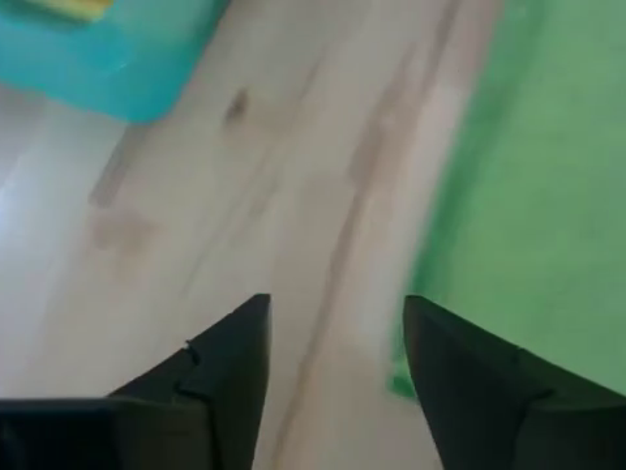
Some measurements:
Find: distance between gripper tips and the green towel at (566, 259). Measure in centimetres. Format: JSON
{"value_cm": 11.4}
